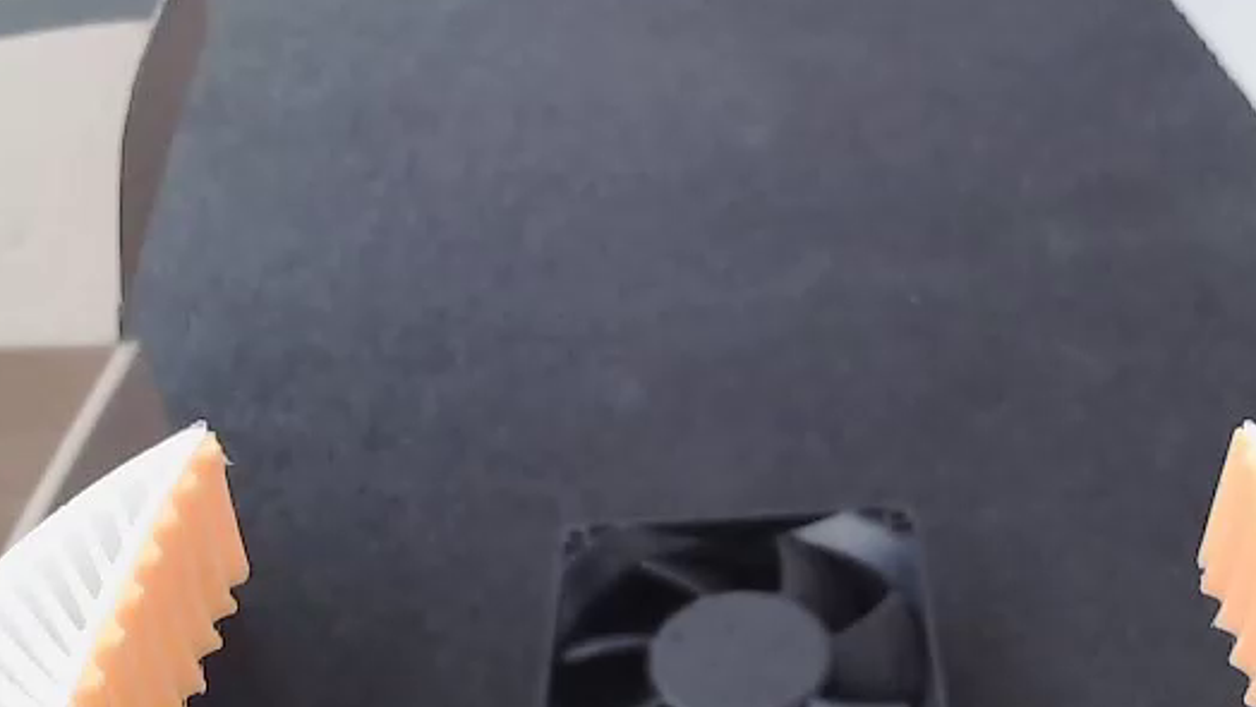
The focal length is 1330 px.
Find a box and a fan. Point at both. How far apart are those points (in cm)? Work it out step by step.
Box: at (17, 260), depth: about 34.4 cm
Fan: at (749, 665), depth: about 29.6 cm
Gap across the image: about 23.5 cm
Depth gap = 34.4 - 29.6 = 4.8 cm
Total distance = sqrt(gap across the image^2 + depth gap^2) = sqrt(23.5^2 + 4.8^2) = 24.0 cm
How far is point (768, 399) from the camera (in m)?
0.434
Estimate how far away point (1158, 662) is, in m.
0.318
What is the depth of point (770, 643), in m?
0.301
